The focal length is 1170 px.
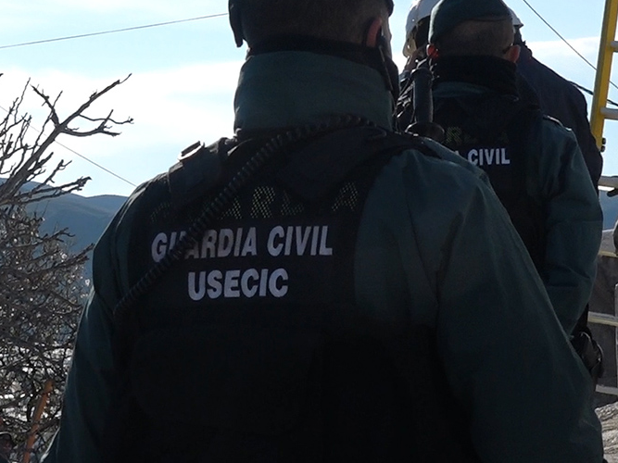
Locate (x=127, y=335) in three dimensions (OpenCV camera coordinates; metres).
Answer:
(-0.25, 0.14, 1.58)

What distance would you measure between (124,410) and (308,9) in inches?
23.3

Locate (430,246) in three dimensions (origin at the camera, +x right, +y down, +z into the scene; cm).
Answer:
(15, 2, 142)

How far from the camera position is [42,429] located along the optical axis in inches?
335

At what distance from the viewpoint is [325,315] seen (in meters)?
1.43

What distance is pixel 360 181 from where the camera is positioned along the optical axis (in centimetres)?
146

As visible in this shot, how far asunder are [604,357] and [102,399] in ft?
30.6

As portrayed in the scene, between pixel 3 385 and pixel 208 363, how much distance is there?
721cm

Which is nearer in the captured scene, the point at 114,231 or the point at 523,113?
the point at 114,231

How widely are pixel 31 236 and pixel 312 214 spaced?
8.00 m

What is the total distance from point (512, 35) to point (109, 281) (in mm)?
1919

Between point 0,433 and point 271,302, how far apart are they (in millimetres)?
6469

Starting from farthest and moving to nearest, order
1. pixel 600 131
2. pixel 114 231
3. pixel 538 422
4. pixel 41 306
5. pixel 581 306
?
pixel 41 306 > pixel 600 131 > pixel 581 306 > pixel 114 231 > pixel 538 422

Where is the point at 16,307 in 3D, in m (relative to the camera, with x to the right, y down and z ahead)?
(-2.17, 0.57, 8.61)

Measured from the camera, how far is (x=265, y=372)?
1.42m

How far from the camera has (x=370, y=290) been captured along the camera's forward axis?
1.43 m

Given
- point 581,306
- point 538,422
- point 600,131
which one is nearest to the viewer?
point 538,422

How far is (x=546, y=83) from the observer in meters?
4.20

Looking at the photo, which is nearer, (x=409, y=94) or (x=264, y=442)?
(x=264, y=442)

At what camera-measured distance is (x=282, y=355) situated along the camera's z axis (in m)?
1.42

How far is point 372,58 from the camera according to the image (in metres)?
1.61

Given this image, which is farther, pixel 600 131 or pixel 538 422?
pixel 600 131

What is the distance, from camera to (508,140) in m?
3.13
